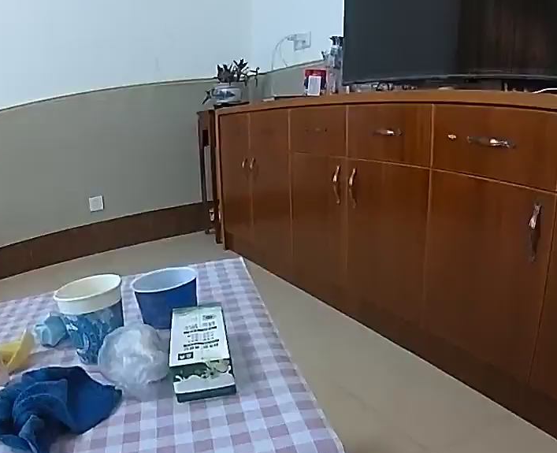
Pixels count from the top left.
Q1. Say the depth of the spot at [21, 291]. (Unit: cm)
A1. 230.4 cm

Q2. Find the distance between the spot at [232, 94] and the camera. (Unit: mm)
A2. 2789 mm

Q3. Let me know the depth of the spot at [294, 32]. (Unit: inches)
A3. 101.3 in

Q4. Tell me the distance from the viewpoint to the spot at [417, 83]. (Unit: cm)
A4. 162.6 cm

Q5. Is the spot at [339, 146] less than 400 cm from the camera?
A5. yes

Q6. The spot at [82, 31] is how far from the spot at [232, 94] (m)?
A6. 1.014 m

